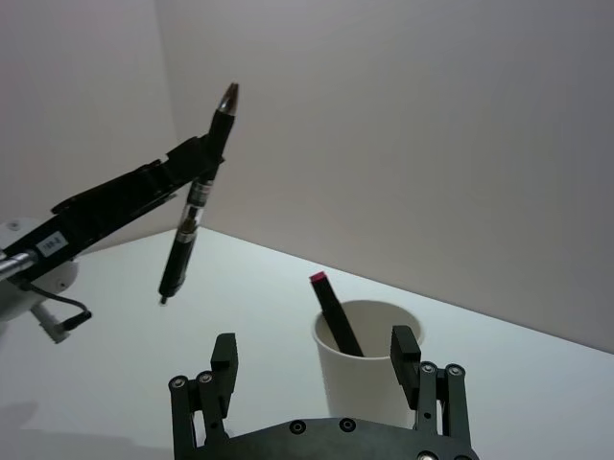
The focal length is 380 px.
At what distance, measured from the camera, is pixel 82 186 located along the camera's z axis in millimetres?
759

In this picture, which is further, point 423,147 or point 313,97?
point 313,97

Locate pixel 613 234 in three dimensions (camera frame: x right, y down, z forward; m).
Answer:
(0.318, 0.004, 0.386)

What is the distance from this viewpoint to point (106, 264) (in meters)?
0.744

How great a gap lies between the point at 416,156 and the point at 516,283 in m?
0.205

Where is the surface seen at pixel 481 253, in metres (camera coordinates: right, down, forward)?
(0.229, 0.030, 0.489)

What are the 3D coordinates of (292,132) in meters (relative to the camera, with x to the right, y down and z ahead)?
(-0.022, -0.168, 0.650)

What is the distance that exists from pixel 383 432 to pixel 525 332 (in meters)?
0.452

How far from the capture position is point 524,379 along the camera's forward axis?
391 mm

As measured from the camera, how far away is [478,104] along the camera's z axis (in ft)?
1.445

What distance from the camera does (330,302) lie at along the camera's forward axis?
312mm

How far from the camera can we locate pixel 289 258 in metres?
0.711

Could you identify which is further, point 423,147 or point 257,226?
point 257,226

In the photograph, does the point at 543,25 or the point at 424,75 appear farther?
the point at 424,75

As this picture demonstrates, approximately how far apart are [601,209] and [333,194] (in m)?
0.358

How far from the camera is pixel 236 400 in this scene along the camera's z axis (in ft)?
1.277

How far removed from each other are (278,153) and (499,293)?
0.424m

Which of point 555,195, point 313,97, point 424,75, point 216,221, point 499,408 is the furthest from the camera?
point 216,221

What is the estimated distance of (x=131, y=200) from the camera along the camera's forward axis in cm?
19.7

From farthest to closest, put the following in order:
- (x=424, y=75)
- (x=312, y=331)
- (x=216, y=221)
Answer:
1. (x=216, y=221)
2. (x=424, y=75)
3. (x=312, y=331)

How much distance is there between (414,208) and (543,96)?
204 mm

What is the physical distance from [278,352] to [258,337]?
1.69 inches

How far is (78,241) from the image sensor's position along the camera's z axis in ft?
0.643
